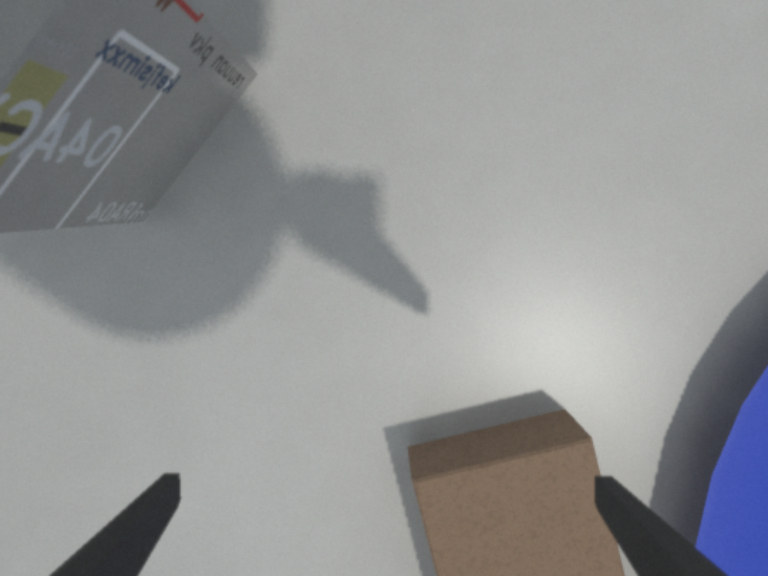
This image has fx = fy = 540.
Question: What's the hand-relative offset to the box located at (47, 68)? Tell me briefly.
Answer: Estimate: 55 millimetres to the left, 76 millimetres up and 13 millimetres back.

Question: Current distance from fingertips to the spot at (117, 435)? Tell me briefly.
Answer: Estimated at 118 millimetres.

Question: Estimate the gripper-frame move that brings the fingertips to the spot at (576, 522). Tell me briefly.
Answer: Go 56 millimetres to the right, 37 millimetres down and 51 millimetres forward.

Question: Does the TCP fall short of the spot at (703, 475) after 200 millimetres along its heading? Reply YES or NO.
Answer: NO

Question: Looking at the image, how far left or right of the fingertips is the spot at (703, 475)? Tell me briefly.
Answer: It's 105 millimetres to the right.

